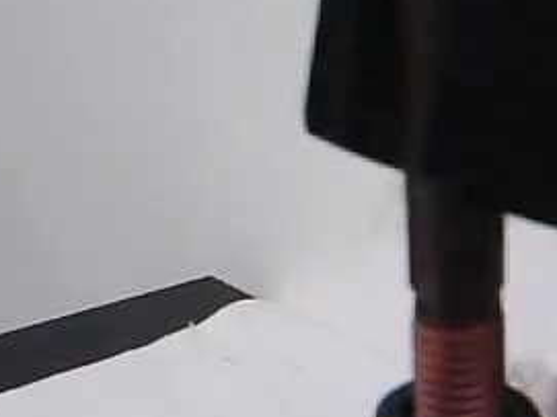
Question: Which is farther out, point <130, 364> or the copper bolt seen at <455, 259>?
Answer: Point <130, 364> is more distant.

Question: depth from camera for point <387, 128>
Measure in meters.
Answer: Looks like 0.096 meters.

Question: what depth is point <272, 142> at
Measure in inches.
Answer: About 34.5 inches from the camera.

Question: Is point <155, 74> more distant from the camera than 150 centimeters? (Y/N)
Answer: N

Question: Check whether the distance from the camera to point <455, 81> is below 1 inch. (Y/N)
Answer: N

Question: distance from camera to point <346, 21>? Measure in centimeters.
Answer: Its depth is about 9.7 centimeters.

